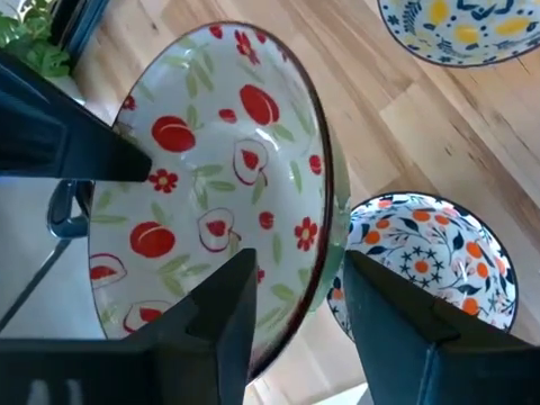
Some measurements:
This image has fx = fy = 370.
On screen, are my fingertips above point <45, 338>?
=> yes
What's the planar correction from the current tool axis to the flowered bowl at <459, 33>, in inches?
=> 4 inches to the right and 3 inches up
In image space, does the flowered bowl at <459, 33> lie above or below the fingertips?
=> above
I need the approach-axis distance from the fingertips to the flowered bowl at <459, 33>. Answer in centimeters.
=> about 17 centimeters
